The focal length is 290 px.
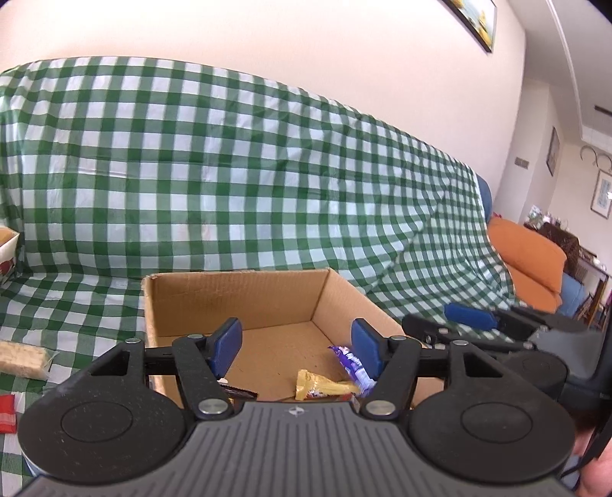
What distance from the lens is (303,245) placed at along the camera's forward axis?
65.5 centimetres

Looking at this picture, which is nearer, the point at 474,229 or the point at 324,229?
the point at 324,229

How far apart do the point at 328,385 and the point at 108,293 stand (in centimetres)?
39.5

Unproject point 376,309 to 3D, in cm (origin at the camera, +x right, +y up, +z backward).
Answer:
(10.7, -7.4, -37.3)

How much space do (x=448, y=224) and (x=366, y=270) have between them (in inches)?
21.28

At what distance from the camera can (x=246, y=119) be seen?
537mm

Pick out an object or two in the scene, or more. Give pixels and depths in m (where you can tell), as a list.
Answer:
- purple snack bar (352, 363)
- checked cloth (229, 172): 0.550 m
- red packet (7, 412)
- yellow wrapper (325, 387): 0.328 m
- orange cushion (531, 260): 0.941 m
- white carton (7, 249)

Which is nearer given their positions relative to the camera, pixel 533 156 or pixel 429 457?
pixel 429 457

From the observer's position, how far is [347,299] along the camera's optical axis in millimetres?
422

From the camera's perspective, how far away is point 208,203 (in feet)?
1.771

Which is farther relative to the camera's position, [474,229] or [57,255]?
[474,229]

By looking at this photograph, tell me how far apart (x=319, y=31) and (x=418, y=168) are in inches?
21.63

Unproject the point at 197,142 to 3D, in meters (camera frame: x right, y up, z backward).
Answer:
(-0.197, 0.222, -0.500)

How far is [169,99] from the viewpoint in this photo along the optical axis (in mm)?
450

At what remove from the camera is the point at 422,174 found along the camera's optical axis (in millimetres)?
878

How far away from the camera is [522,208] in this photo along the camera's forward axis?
230.5 centimetres

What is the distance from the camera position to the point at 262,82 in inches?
21.76

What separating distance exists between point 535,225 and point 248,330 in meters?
3.284
